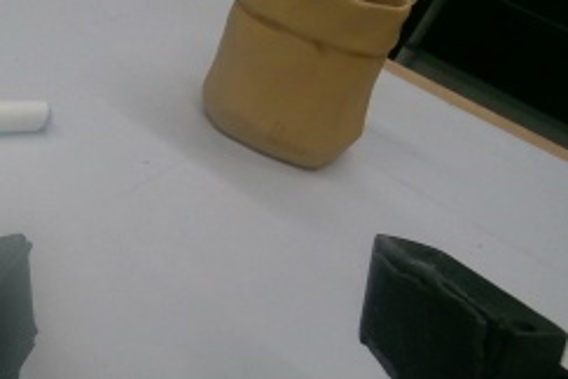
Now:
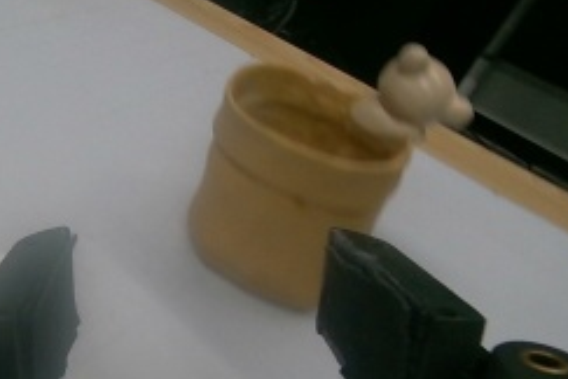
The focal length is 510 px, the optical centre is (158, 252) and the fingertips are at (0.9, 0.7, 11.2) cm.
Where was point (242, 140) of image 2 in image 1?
out of view
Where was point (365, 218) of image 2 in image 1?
[373, 65]
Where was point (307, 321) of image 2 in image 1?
[324, 182]
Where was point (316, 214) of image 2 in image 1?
[333, 55]
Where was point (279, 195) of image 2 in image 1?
[300, 40]
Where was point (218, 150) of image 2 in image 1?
[240, 11]
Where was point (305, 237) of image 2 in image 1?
[323, 80]
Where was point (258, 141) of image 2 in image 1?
out of view
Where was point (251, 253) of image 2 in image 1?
[270, 106]
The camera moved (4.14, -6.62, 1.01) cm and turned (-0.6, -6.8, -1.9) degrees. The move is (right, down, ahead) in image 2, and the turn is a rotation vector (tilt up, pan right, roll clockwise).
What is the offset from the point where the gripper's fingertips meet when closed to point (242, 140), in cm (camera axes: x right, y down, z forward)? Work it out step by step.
In image 1: out of view, so can't triangulate
Estimated depth ~ 18.8 cm
Right of the camera = (x - centre x) * depth / focal length = (242 - 158) * 18.8 / 510 = 3.1 cm
Down from the camera = (y - centre y) * depth / focal length = (140 - 252) * 18.8 / 510 = -4.1 cm
Offset = (right, down, depth) - fingertips = (3.1, -4.1, 18.8) - (0.9, 0.7, 11.2) = (2.2, -4.8, 7.6) cm
Is that point where the fingertips would close? no
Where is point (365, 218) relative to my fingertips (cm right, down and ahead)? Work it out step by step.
In image 1: (373, 65)
Lens distortion: small
With the camera's turn undone = (373, 65) rotated by (0.6, 6.8, 1.9) degrees = (456, 56)
Parallax in y = 56 - 218 = -162 px
Pixels from centre = 56 - 252 = -196 px
Depth = (focal length * move down - pixels from centre * move ahead) / parallax = (510 * (-6.62) - (-196) * 1.01) / (-162) = (-3376.2 - (-197.96)) / (-162) = -3178.24 / (-162) = 19.6 cm
Right of the camera = (x - centre x) * depth / focal length = (365 - 158) * 19.6 / 510 = 8.0 cm
Down from the camera = (y - centre y) * depth / focal length = (218 - 252) * 19.6 / 510 = -1.3 cm
Offset = (right, down, depth) - fingertips = (8.0, -1.3, 19.6) - (0.9, 0.7, 11.2) = (7.1, -2.0, 8.4) cm
Is that point where the fingertips would close? no
